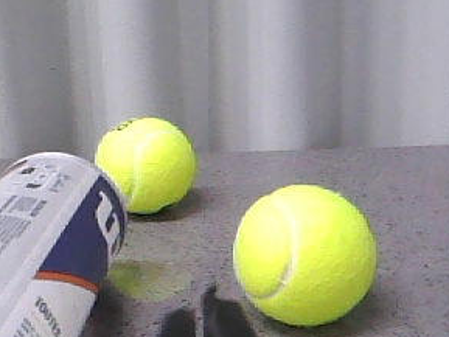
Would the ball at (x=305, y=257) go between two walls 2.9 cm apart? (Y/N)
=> N
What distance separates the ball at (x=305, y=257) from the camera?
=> Measured from the camera, the ball at (x=305, y=257) is 334 mm away.
